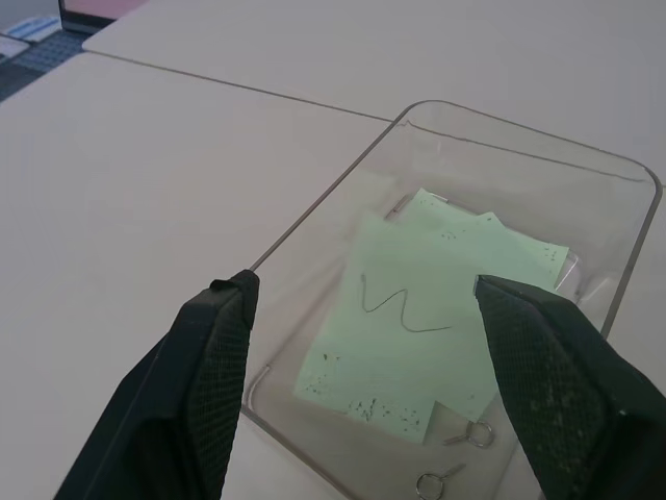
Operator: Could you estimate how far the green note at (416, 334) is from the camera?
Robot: 17.2 centimeters.
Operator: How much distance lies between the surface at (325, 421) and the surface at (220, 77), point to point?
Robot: 28.1 centimeters.
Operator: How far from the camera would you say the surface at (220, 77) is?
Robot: 32.7 centimeters.
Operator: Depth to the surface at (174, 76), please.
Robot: 33.5 centimeters.
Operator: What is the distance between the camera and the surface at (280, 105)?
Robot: 29.4 centimeters.
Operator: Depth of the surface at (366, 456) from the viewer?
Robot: 14.7 centimeters.
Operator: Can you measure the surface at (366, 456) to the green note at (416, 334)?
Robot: 5.2 centimeters.
